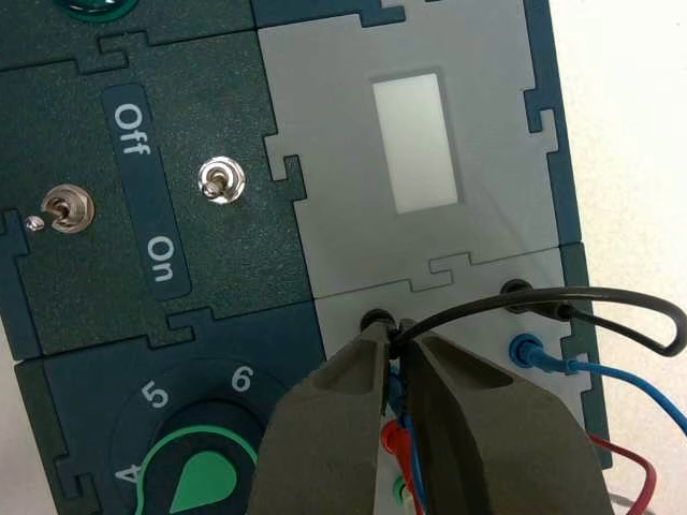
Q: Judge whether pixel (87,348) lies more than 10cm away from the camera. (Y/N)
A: Y
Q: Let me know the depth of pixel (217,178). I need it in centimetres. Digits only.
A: 16
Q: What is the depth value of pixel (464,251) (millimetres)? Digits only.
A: 176
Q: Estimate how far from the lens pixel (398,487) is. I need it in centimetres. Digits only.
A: 18
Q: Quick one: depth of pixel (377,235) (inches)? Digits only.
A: 7
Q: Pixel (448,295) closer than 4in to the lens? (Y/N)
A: N
